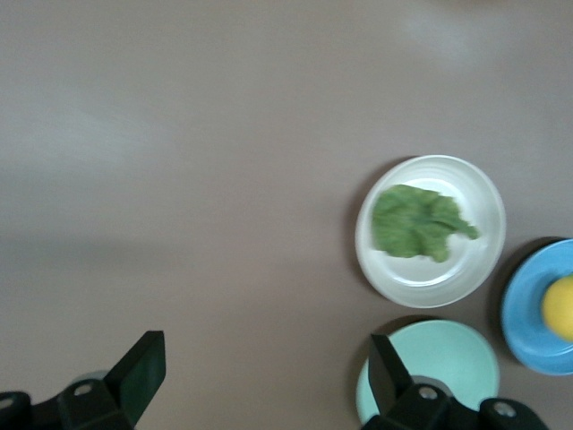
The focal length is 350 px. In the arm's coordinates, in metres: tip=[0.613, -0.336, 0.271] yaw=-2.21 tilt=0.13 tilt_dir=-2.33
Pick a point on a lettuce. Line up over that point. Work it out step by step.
Lettuce: at (416, 221)
Going straight down, the gripper lands at: (254, 247)
Error right in the image ≈ 0.207 m
Error up in the image ≈ 0.027 m
Image right, in the arm's axes = (cos(yaw), sin(yaw)) = (cos(-2.21), sin(-2.21)) = (-0.597, -0.803)
Image up, in the arm's axes = (-sin(yaw), cos(yaw)) = (0.803, -0.597)
Move = error right * image right + error up * image up = 0.207 * (-0.597, -0.803) + 0.027 * (0.803, -0.597) = (-0.102, -0.182) m
Goal = tip + move = (0.613, -0.336) + (-0.102, -0.182) = (0.511, -0.518) m
Length of the move = sqrt((-0.102)^2 + (-0.182)^2) = 0.209 m
Lined up to begin with (within 0.02 m)? 0.209 >= 0.02, so no
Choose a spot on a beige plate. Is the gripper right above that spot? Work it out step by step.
Beige plate: at (448, 287)
Going straight down, the gripper lands at: (254, 247)
Error right in the image ≈ 0.256 m
Error up in the image ≈ -0.064 m
Image right, in the arm's axes = (cos(yaw), sin(yaw)) = (cos(-2.21), sin(-2.21)) = (-0.597, -0.803)
Image up, in the arm's axes = (-sin(yaw), cos(yaw)) = (0.803, -0.597)
Move = error right * image right + error up * image up = 0.256 * (-0.597, -0.803) + (-0.064) * (0.803, -0.597) = (-0.204, -0.167) m
Goal = tip + move = (0.613, -0.336) + (-0.204, -0.167) = (0.409, -0.503) m
Length of the move = sqrt((-0.204)^2 + (-0.167)^2) = 0.264 m
Lined up (within 0.02 m)? 0.264 >= 0.02, so no
